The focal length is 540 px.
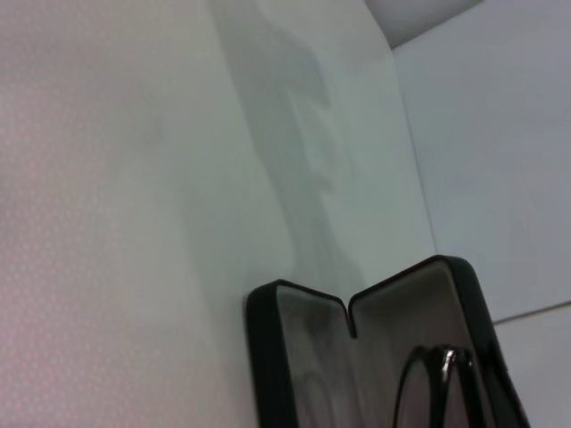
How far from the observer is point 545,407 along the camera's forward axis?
17.52 inches

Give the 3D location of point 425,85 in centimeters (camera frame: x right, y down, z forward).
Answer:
(14.1, -13.8, 57.3)

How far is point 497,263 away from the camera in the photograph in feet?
1.555

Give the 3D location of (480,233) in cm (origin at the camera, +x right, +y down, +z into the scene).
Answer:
(17.0, 1.6, 49.0)

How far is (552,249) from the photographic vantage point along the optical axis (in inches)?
17.95

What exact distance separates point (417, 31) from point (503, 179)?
0.212m

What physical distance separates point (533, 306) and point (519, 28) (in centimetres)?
27.4

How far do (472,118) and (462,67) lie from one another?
2.45 inches

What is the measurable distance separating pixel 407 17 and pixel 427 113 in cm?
11.9

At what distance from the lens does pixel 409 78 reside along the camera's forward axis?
588 mm

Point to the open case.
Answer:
(268, 358)

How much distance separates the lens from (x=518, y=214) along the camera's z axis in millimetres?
477

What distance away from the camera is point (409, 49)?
60.2 centimetres

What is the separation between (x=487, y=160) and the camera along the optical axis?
1.668 feet

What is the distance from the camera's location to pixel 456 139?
0.532 metres
